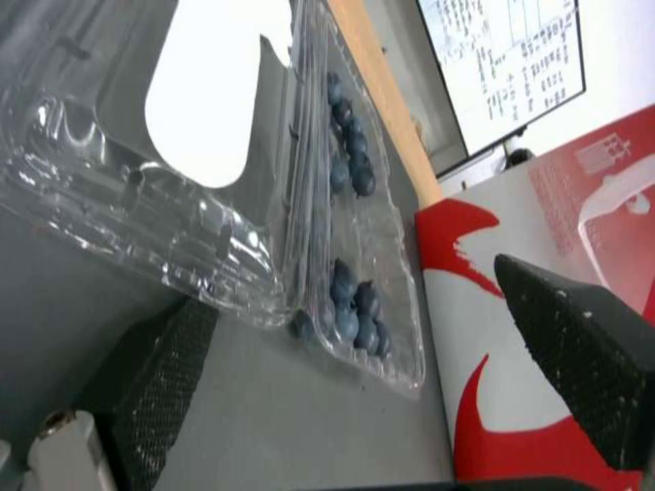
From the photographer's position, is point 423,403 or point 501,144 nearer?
point 423,403

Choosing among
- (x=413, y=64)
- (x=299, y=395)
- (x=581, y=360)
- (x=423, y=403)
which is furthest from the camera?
(x=413, y=64)

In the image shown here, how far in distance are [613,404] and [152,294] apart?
12.4cm

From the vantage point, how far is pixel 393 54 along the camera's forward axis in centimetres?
274.3

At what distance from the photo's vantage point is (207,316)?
0.11 meters

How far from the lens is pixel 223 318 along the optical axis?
12.8 centimetres

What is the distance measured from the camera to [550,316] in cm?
9.0

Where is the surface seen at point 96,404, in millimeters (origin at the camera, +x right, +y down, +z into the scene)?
(-48, 24, 67)

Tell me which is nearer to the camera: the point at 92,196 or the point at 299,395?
the point at 92,196

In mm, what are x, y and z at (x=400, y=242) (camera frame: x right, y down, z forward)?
(54, -3, 243)

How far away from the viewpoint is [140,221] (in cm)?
10.7

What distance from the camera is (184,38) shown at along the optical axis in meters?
0.12

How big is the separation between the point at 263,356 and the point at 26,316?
0.261ft

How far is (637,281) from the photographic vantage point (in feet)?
0.88

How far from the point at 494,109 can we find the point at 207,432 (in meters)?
3.05

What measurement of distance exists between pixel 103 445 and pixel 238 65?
11.2 cm

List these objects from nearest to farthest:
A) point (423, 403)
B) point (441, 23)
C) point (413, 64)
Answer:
1. point (423, 403)
2. point (441, 23)
3. point (413, 64)

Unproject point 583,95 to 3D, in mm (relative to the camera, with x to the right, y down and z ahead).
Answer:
(1997, -893, 2547)

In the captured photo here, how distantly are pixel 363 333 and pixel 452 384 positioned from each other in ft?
0.70

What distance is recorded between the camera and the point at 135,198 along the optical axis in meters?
0.11

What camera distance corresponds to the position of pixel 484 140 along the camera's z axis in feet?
9.41

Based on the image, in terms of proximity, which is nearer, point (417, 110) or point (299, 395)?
point (299, 395)

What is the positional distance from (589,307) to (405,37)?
2939mm
